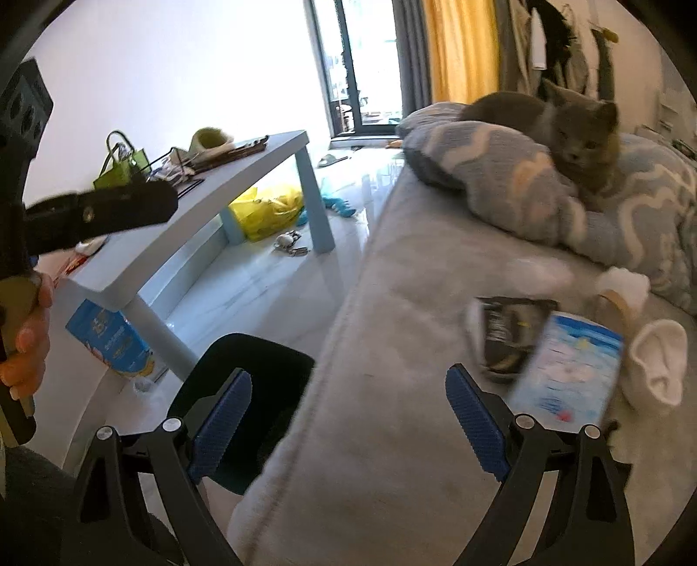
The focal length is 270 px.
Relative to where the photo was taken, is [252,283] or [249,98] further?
[249,98]

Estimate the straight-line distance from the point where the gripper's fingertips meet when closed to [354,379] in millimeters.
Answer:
36

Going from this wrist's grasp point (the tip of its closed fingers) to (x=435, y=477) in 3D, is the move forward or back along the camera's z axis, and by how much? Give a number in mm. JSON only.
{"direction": "back", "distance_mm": 25}

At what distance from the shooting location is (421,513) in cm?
9.2

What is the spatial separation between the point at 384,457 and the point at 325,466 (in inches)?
1.29

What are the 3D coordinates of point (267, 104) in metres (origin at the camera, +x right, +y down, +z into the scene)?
(-0.470, -1.103, 1.226)

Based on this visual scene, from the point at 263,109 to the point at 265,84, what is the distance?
6.74 inches

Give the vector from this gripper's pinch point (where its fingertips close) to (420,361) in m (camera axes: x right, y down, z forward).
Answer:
(0.044, 0.006, 0.028)

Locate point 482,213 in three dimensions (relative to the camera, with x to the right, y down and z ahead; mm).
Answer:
(140, -83, 243)

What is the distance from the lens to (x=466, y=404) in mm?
88

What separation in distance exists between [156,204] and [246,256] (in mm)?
1055

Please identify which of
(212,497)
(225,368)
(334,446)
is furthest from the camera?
(212,497)

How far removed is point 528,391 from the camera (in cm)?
10.7

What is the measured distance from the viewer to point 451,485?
0.325ft

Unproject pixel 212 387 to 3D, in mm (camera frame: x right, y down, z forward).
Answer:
(-212, 147, 362)

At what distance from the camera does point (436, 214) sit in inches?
11.04

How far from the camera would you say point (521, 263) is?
154mm

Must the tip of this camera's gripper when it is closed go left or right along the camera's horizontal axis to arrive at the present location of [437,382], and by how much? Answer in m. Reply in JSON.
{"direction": "right", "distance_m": 0.051}

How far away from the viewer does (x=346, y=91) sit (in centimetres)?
177.0

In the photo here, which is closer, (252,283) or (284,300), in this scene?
(284,300)

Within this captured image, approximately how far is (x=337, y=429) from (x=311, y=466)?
0.03 meters

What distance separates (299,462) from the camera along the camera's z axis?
130 mm

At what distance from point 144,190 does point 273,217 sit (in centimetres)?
110.0

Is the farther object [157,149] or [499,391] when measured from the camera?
[157,149]

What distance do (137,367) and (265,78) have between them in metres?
1.58

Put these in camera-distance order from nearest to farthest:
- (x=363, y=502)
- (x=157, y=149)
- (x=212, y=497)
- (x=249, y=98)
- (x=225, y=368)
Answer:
(x=363, y=502) → (x=225, y=368) → (x=212, y=497) → (x=157, y=149) → (x=249, y=98)

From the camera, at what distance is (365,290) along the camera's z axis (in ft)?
0.75
